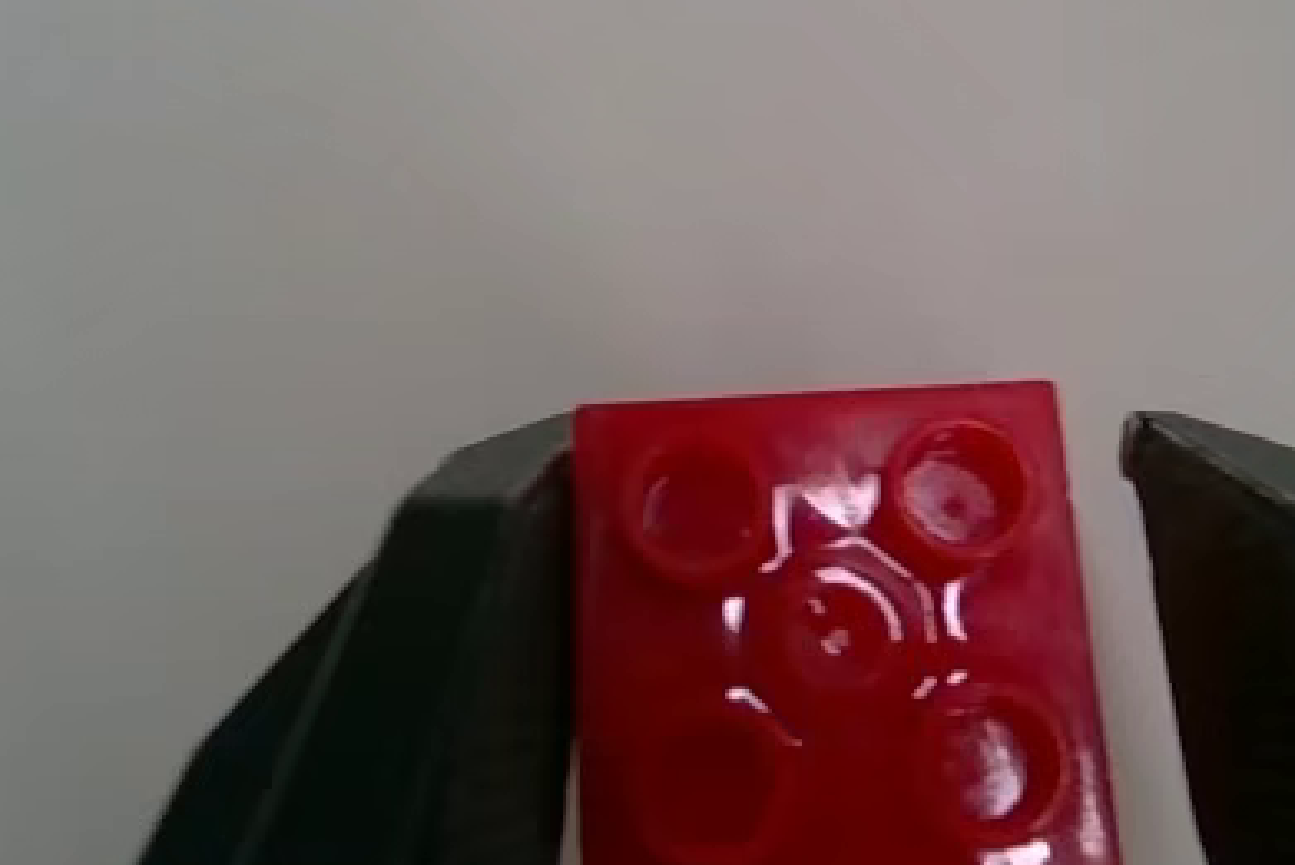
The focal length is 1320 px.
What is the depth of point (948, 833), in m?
0.080
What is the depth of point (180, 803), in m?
0.063
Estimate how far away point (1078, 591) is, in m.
0.084
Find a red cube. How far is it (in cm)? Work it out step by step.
Pixel: (836, 677)
Endpoints: (576, 669), (1085, 639)
Size in pixels = √((1085 - 576)² + (669 - 639)²) = 510 px
True size ≈ 3.2 cm
Depth = focal length × true size / size in pixels = 1320 × 3.2 / 510 = 8.3 cm
